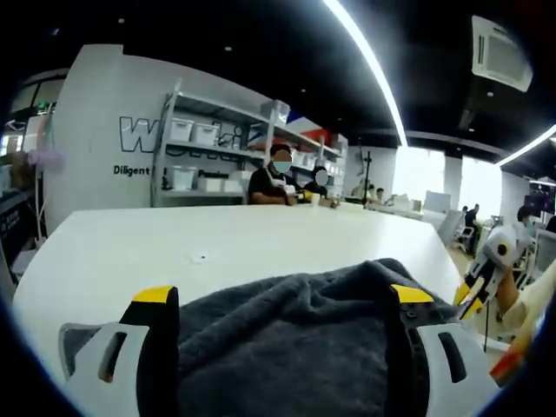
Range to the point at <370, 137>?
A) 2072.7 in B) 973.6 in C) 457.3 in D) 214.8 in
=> D
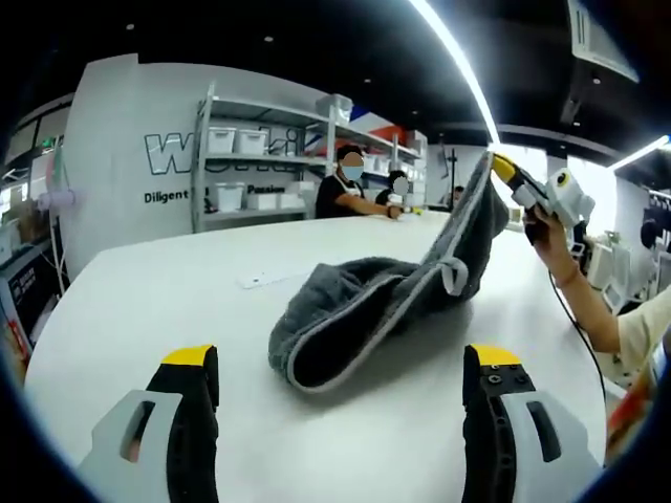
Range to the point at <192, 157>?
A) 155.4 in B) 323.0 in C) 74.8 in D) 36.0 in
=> C
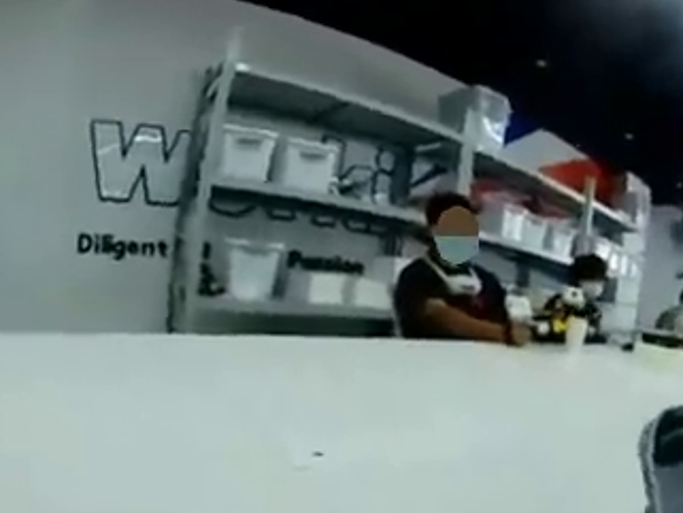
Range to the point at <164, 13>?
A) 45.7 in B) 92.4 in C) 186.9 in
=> B
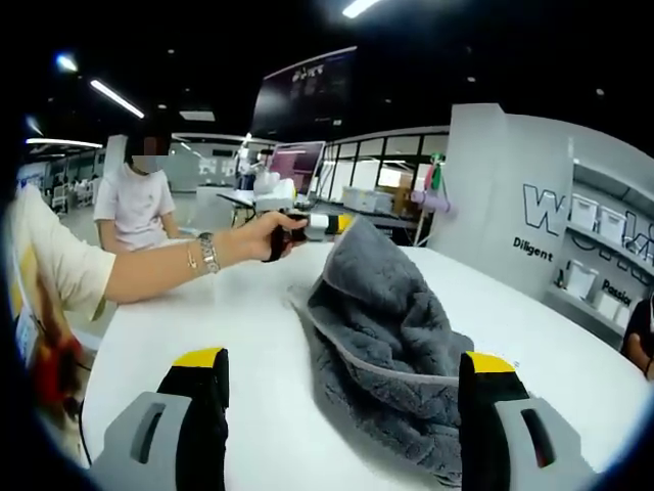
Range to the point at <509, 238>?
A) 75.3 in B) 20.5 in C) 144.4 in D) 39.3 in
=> A
